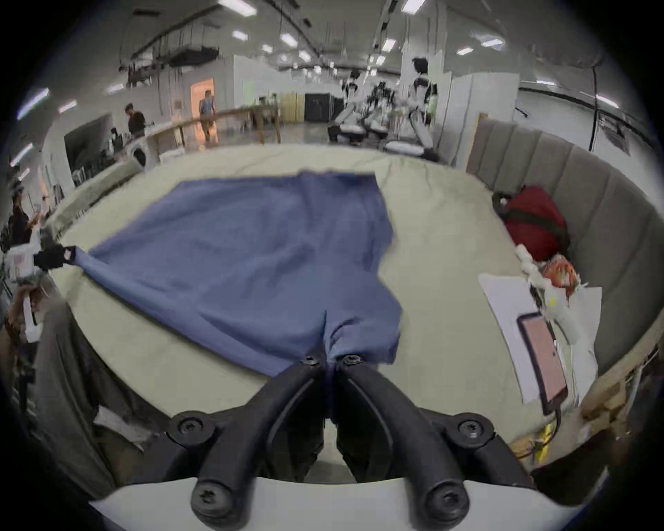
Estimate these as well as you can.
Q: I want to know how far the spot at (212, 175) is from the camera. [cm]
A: 54.4 cm
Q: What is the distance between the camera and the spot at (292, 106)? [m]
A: 5.656 m
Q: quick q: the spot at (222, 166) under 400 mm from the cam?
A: no
